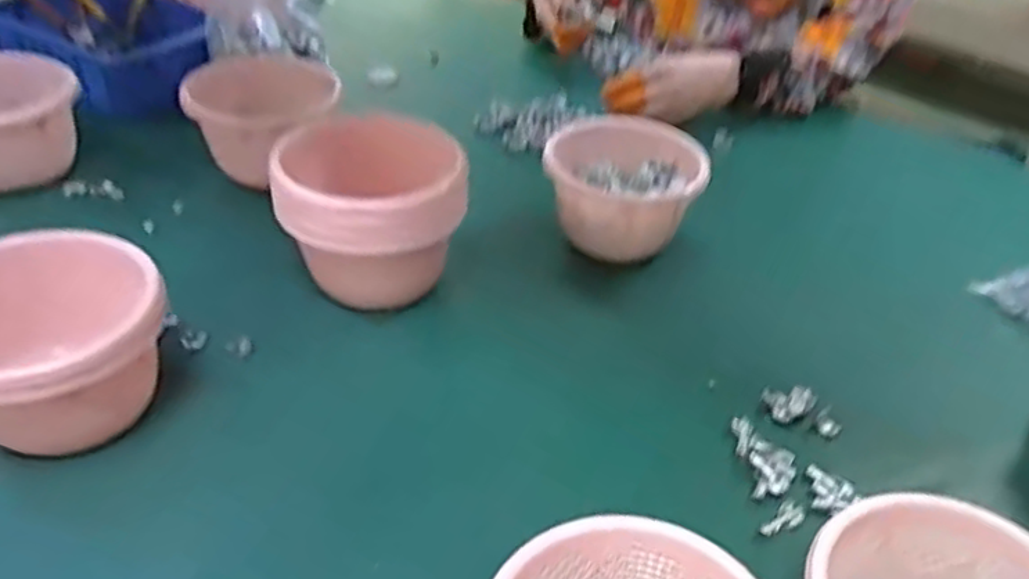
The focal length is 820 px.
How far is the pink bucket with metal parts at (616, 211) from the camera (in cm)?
77.2
